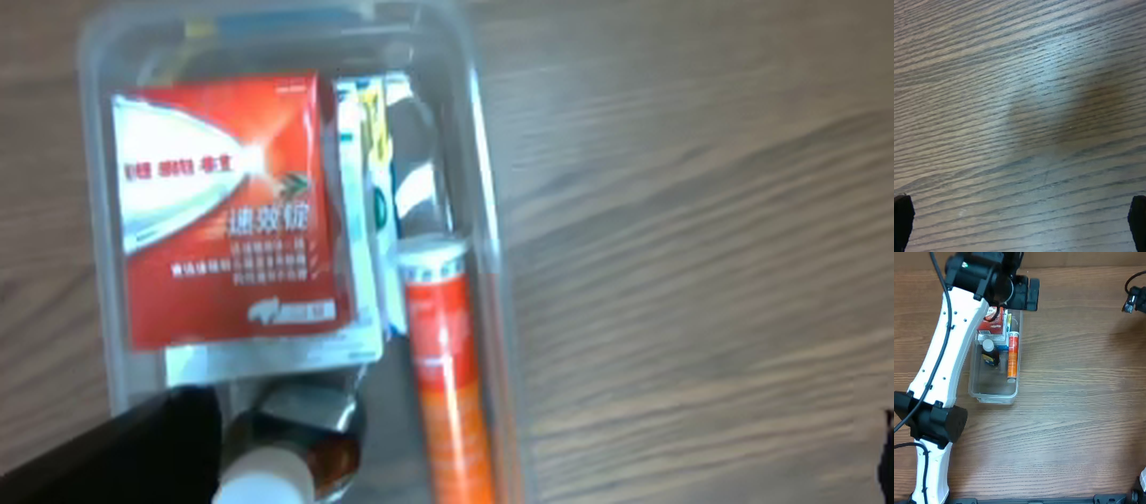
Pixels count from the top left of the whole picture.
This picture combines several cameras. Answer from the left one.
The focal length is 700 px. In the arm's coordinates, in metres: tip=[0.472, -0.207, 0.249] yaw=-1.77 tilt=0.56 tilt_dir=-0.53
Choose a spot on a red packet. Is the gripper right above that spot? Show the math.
Red packet: pixel (229, 212)
Where the gripper would land: (452, 292)
Gap right in the image ≈ -0.077 m
Gap up in the image ≈ 0.031 m
Image right, in the arm's axes = (cos(yaw), sin(yaw)) = (cos(-1.77), sin(-1.77)) = (-0.198, -0.980)
Image up, in the arm's axes = (-sin(yaw), cos(yaw)) = (0.980, -0.198)
Move = gap right · image right + gap up · image up = -0.077 · (-0.198, -0.980) + 0.031 · (0.980, -0.198) = (0.046, 0.069) m
Goal = tip + move = (0.472, -0.207) + (0.046, 0.069) = (0.518, -0.138) m
Distance to move = √(0.046² + 0.069²) = 0.083 m
Lined up (within 0.02 m)? 0.083 ≥ 0.02, so no
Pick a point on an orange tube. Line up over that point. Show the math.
Orange tube: pixel (451, 394)
Where the gripper would land: (452, 292)
Gap right in the image ≈ 0.001 m
Gap up in the image ≈ -0.044 m
Image right, in the arm's axes = (cos(yaw), sin(yaw)) = (cos(-1.77), sin(-1.77)) = (-0.198, -0.980)
Image up, in the arm's axes = (-sin(yaw), cos(yaw)) = (0.980, -0.198)
Move = gap right · image right + gap up · image up = 0.001 · (-0.198, -0.980) + (-0.044) · (0.980, -0.198) = (-0.043, 0.008) m
Goal = tip + move = (0.472, -0.207) + (-0.043, 0.008) = (0.429, -0.199) m
Distance to move = √((-0.043)² + 0.008²) = 0.044 m
Lined up to begin with (within 0.02 m)? 0.044 ≥ 0.02, so no
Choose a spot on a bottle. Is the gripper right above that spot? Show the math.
Bottle: pixel (269, 490)
Where the gripper would land: (452, 292)
Gap right in the image ≈ -0.059 m
Gap up in the image ≈ -0.055 m
Image right, in the arm's axes = (cos(yaw), sin(yaw)) = (cos(-1.77), sin(-1.77)) = (-0.198, -0.980)
Image up, in the arm's axes = (-sin(yaw), cos(yaw)) = (0.980, -0.198)
Move = gap right · image right + gap up · image up = -0.059 · (-0.198, -0.980) + (-0.055) · (0.980, -0.198) = (-0.042, 0.069) m
Goal = tip + move = (0.472, -0.207) + (-0.042, 0.069) = (0.430, -0.138) m
Distance to move = √((-0.042)² + 0.069²) = 0.081 m
Lined up (within 0.02 m)? 0.081 ≥ 0.02, so no
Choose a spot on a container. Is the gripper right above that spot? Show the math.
Container: pixel (426, 34)
Where the gripper would land: (452, 292)
Gap right in the image ≈ -0.012 m
Gap up in the image ≈ 0.122 m
Image right, in the arm's axes = (cos(yaw), sin(yaw)) = (cos(-1.77), sin(-1.77)) = (-0.198, -0.980)
Image up, in the arm's axes = (-sin(yaw), cos(yaw)) = (0.980, -0.198)
Move = gap right · image right + gap up · image up = -0.012 · (-0.198, -0.980) + 0.122 · (0.980, -0.198) = (0.122, -0.012) m
Goal = tip + move = (0.472, -0.207) + (0.122, -0.012) = (0.594, -0.219) m
Distance to move = √(0.122² + (-0.012)²) = 0.123 m
Lined up (within 0.02 m)? 0.123 ≥ 0.02, so no
